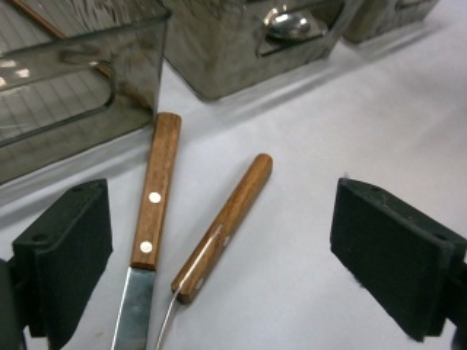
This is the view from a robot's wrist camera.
Need to know the nearer one: the knife seen at (187, 283) or the straight handle seen at (159, 174).
[A] the knife
[B] the straight handle
A
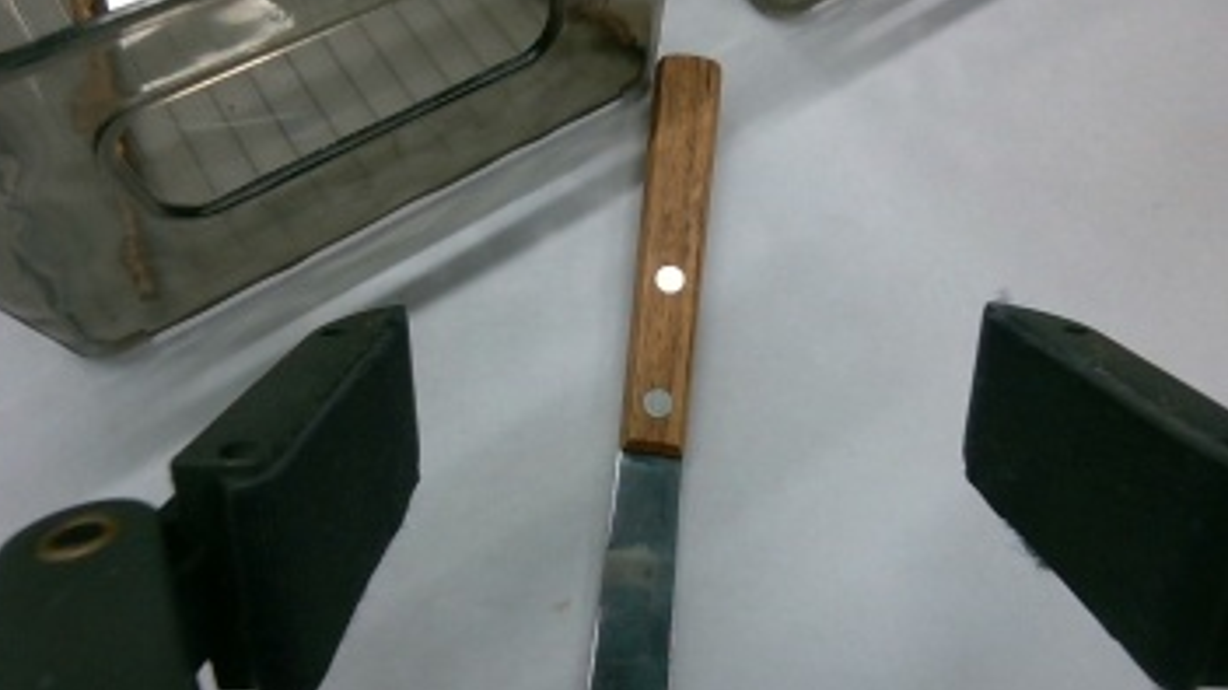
Need to know the nearer one: the shiny blade seen at (634, 604) or the brown wooden handle seen at (687, 78).
[A] the brown wooden handle
[B] the shiny blade
B
